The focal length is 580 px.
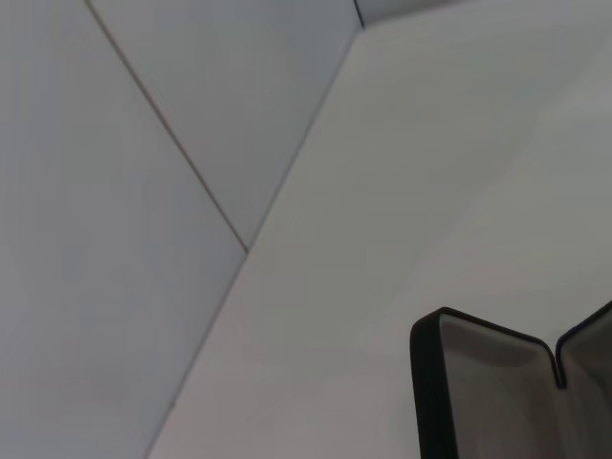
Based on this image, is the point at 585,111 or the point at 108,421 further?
the point at 585,111

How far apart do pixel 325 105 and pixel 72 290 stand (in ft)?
1.21

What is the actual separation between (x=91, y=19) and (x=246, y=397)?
25.4cm

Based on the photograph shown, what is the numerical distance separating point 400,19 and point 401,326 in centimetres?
45.9

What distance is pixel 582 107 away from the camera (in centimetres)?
45.5

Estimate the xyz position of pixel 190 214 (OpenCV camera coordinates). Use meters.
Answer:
(-0.079, -0.013, 0.423)

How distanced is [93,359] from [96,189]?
0.10m

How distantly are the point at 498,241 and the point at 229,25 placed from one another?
274 millimetres

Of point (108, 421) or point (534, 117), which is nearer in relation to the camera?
point (108, 421)

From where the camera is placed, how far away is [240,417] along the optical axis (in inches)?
14.59

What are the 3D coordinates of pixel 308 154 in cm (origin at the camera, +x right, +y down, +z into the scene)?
(0.9, -7.5, 56.2)

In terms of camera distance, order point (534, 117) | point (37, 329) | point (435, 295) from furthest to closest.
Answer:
1. point (534, 117)
2. point (435, 295)
3. point (37, 329)

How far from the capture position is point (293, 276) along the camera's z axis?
0.44 m

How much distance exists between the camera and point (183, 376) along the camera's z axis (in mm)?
407

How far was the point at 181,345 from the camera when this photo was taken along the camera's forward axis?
0.41 m

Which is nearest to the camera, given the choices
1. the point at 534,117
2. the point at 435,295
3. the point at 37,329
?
the point at 37,329

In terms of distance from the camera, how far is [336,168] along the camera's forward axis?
527 millimetres

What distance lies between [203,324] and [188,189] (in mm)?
99

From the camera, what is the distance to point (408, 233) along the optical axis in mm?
429

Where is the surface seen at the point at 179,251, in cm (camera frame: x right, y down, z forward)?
(-8.5, 1.4, 41.0)

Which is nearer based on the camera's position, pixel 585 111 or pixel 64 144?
pixel 64 144

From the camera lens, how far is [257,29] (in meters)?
0.52

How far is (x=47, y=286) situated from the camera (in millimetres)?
317
